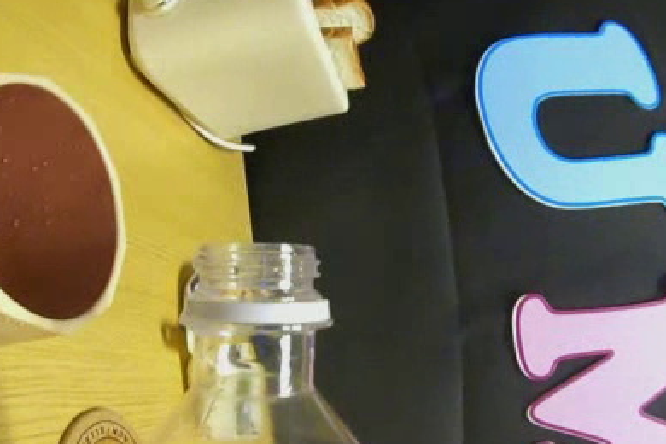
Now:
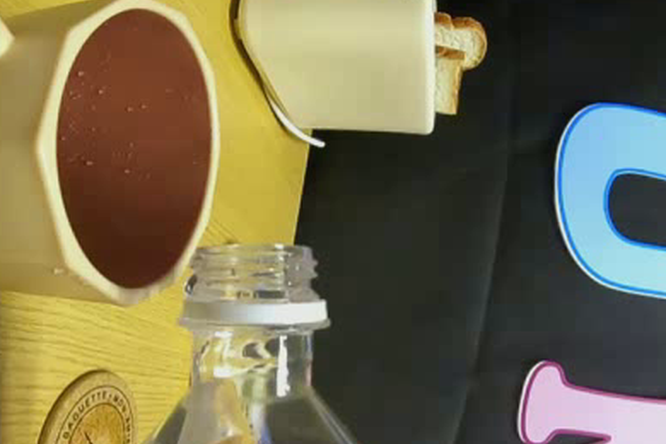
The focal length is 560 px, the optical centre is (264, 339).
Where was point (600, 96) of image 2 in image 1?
[500, 33]
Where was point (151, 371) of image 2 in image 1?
[142, 400]
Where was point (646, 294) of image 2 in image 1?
[603, 206]
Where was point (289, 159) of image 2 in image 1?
[225, 169]
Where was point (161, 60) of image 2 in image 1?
[45, 121]
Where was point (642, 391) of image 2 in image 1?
[630, 299]
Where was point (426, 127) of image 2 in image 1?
[341, 105]
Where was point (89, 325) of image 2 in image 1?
[72, 370]
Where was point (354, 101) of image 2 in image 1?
[265, 100]
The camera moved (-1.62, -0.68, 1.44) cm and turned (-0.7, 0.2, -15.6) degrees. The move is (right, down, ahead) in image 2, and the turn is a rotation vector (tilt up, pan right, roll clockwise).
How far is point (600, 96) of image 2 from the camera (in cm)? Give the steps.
Match in image 1: (500, 33)
Lens distortion: too large to triangulate
Depth ≈ 60.3 cm
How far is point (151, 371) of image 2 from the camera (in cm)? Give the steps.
Match in image 1: (142, 400)
Lens distortion: too large to triangulate
Depth ≈ 32.8 cm
